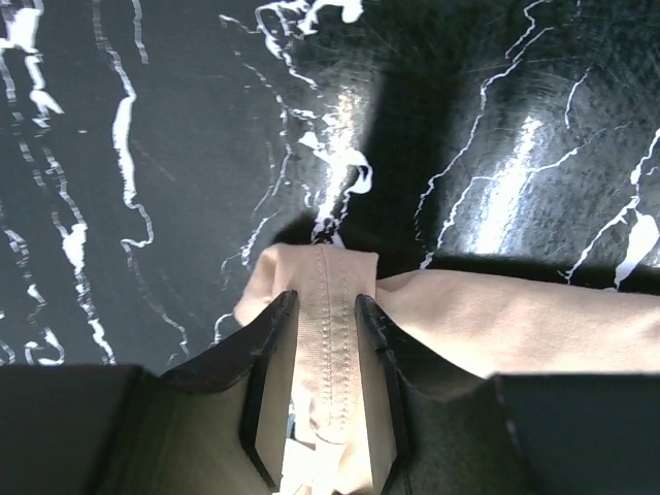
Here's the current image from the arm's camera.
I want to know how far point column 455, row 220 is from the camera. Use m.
Approximately 0.148 m.
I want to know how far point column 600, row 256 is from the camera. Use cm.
Roughly 14.1 cm from the viewpoint.
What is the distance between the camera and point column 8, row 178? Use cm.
The camera is 19.1 cm from point column 8, row 178.
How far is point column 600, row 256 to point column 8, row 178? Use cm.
Close to 25.8 cm.
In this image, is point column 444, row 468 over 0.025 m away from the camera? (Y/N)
Y
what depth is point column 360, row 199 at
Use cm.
Point column 360, row 199 sits about 15.3 cm away.
